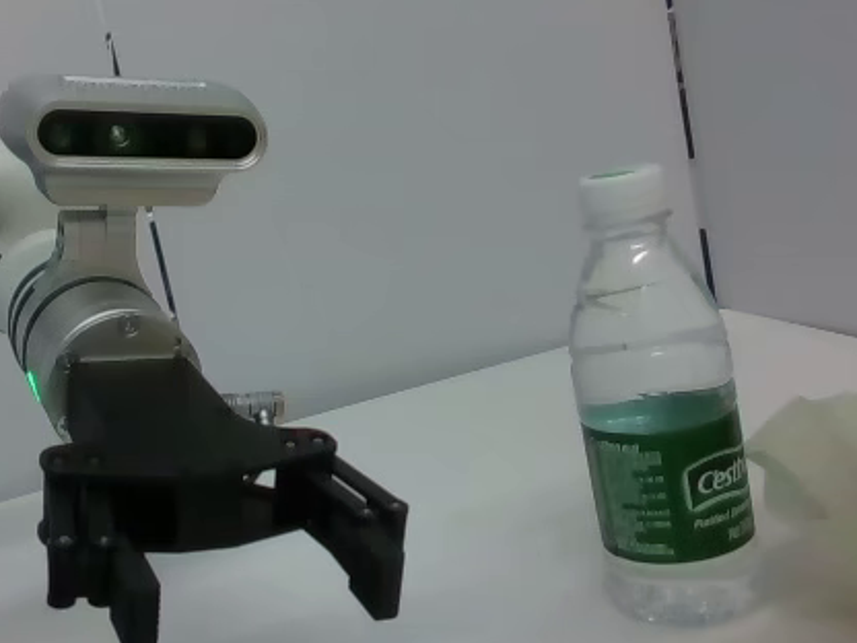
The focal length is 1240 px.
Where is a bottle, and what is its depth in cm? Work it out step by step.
Location: (668, 425)
Endpoints: (621, 172), (691, 624)
Apparent span = √((691 − 621)² + (624 − 172)²) = 457 px
Real span ≈ 17.6 cm
Distance = focal length × real span ÷ apparent span = 1240 × 17.6 ÷ 457 = 47.8 cm
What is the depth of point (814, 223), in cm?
82.6
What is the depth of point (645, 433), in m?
0.47
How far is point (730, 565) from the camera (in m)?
0.48
